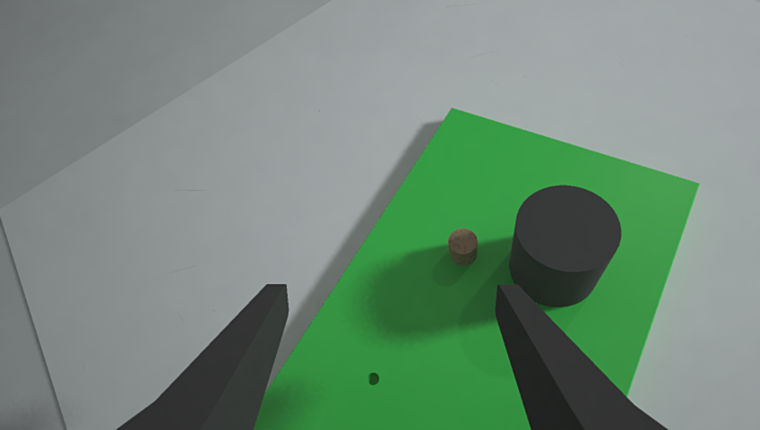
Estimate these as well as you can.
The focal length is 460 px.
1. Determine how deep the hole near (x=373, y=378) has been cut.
about 4 mm
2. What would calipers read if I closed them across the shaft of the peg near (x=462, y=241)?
about 12 mm
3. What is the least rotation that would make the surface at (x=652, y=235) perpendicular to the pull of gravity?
about 0 degrees
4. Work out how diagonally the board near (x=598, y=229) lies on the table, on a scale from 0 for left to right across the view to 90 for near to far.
about 59 degrees
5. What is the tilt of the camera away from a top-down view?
about 32 degrees
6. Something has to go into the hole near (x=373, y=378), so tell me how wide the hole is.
about 5 mm
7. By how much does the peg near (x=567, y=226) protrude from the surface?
about 35 mm
